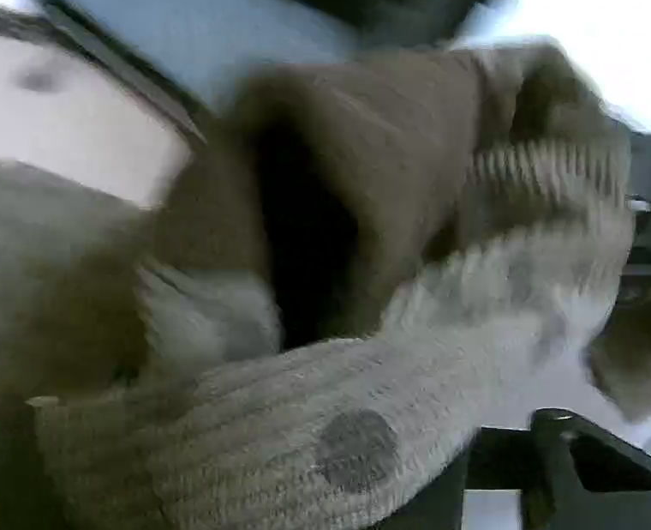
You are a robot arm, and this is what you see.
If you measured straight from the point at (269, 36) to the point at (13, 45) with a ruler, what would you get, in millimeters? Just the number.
198
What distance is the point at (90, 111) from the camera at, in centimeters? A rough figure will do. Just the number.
42
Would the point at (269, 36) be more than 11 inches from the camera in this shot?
Yes
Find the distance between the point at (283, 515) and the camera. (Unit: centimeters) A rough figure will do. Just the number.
7
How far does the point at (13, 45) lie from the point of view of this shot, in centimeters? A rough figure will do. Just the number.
43
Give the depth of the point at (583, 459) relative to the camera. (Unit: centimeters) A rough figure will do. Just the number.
9
